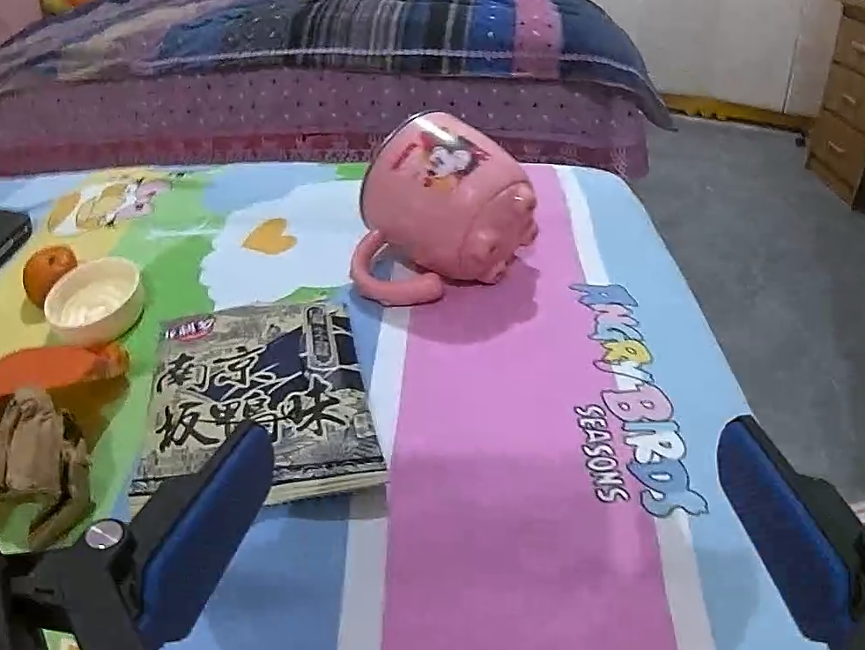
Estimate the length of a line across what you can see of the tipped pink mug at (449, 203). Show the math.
Real span: about 9.1 cm
Edges: (437, 299), (460, 121)
Span in pixels = sqrt((460 - 437)^2 + (299 - 121)^2) = 179 px
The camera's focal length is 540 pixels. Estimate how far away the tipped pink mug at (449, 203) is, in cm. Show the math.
Distance from the camera = focal length * real span / span in pixels = 540 * 9.1 / 179 = 27.5 cm
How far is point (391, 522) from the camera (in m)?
0.17
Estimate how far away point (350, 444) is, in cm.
18.0
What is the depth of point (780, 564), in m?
0.07
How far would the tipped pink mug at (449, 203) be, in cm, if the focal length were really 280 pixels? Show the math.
Distance from the camera = focal length * real span / span in pixels = 280 * 9.1 / 179 = 14.2 cm
